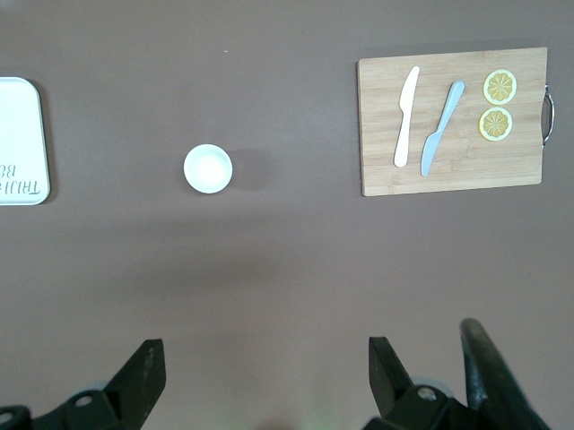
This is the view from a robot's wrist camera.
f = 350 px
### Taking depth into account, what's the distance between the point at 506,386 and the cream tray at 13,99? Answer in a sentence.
The distance separating the point at 506,386 and the cream tray at 13,99 is roughly 0.780 metres.

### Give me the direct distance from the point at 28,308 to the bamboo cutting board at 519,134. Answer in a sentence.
The point at 28,308 and the bamboo cutting board at 519,134 sit about 0.975 metres from each other.

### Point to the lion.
I can't spot any lion.

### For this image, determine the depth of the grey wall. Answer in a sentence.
The camera can't see the grey wall from here.

